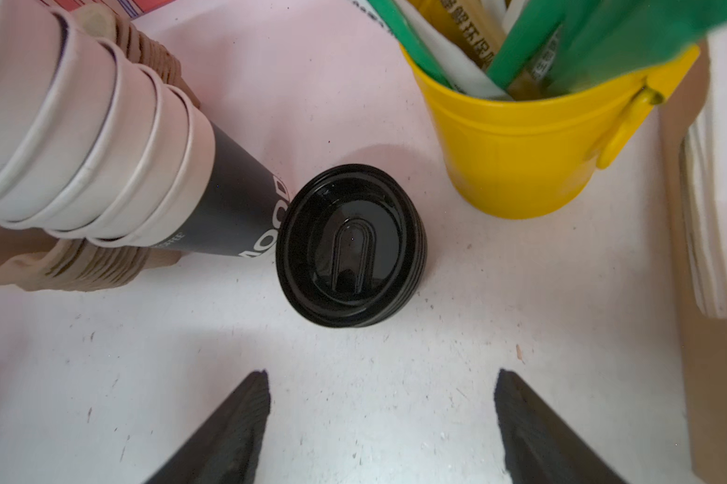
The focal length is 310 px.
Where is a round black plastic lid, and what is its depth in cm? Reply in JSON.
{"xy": [351, 252], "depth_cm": 19.9}
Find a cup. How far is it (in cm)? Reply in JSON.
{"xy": [20, 62], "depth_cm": 11.0}
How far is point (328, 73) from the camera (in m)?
0.297
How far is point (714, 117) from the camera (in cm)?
14.5
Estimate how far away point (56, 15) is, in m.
0.123
